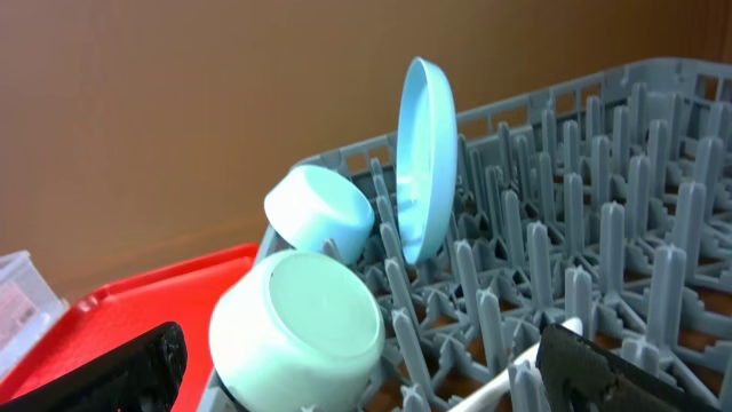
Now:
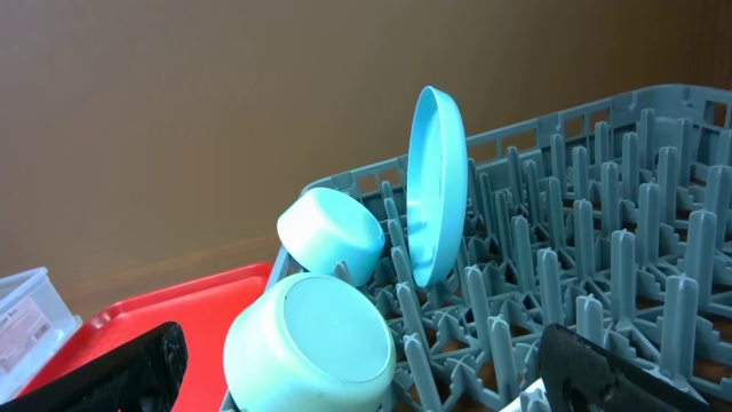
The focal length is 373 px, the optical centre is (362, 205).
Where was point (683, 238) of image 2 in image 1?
[671, 212]
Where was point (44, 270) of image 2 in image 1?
[26, 254]
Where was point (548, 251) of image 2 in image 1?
[538, 225]
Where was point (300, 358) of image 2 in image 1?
[287, 335]
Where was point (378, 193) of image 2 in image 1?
[367, 172]
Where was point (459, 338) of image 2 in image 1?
[448, 313]
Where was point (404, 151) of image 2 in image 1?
[393, 128]
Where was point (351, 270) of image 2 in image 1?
[340, 248]
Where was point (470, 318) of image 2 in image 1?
[460, 294]
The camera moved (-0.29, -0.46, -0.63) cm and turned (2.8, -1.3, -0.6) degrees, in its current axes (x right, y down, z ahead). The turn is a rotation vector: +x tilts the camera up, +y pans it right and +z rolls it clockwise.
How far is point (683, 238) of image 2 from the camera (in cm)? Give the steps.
In image 1: (671, 212)
Lens distortion: small
Corrected for the turn = (671, 212) rotated by (-2.8, 1.3, 0.6) degrees = (686, 234)
Disparity in y = 234 - 238 = -4 px, too small to triangulate
Depth ≈ 35.0 cm
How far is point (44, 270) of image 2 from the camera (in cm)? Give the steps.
In image 1: (26, 254)
Lens distortion: small
Corrected for the turn = (26, 254) rotated by (-2.8, 1.3, 0.6) degrees = (38, 268)
Disparity in x = 38 - 44 = -6 px, too small to triangulate
Depth ≈ 51.7 cm
